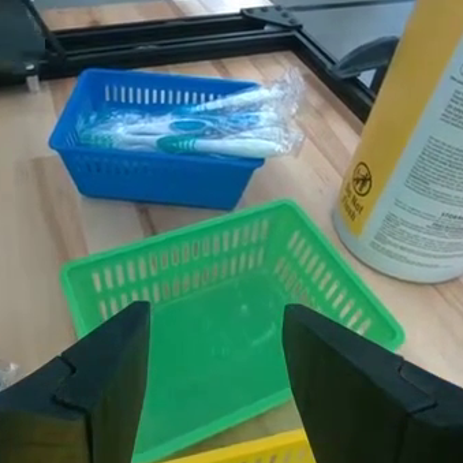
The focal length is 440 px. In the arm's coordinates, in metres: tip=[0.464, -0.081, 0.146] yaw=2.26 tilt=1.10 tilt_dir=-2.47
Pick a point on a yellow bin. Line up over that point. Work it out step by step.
Yellow bin: at (271, 460)
Going straight down, the gripper lands at: (201, 448)
Gap right in the picture ≈ 0.030 m
Gap up in the picture ≈ -0.001 m
Picture right, in the arm's axes = (cos(yaw), sin(yaw)) = (cos(2.26), sin(2.26)) = (-0.636, 0.772)
Picture up, in the arm's axes = (-sin(yaw), cos(yaw)) = (-0.772, -0.636)
Move = gap right × picture right + gap up × picture up = 0.030 × (-0.636, 0.772) + (-0.001) × (-0.772, -0.636) = (-0.018, 0.024) m
Goal = tip + move = (0.464, -0.081) + (-0.018, 0.024) = (0.446, -0.057) m
Distance to move = √((-0.018)² + 0.024²) = 0.030 m
Lined up already (within 0.02 m)? 0.030 ≥ 0.02, so no
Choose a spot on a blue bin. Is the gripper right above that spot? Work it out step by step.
Blue bin: at (201, 180)
Going straight down, the gripper lands at: (201, 448)
Gap right in the picture ≈ 0.006 m
Gap up in the picture ≈ 0.193 m
Picture right, in the arm's axes = (cos(yaw), sin(yaw)) = (cos(2.26), sin(2.26)) = (-0.636, 0.772)
Picture up, in the arm's axes = (-sin(yaw), cos(yaw)) = (-0.772, -0.636)
Move = gap right × picture right + gap up × picture up = 0.006 × (-0.636, 0.772) + 0.193 × (-0.772, -0.636) = (-0.153, -0.118) m
Goal = tip + move = (0.464, -0.081) + (-0.153, -0.118) = (0.311, -0.199) m
Distance to move = √((-0.153)² + (-0.118)²) = 0.193 m
Lined up (within 0.02 m)? 0.193 ≥ 0.02, so no
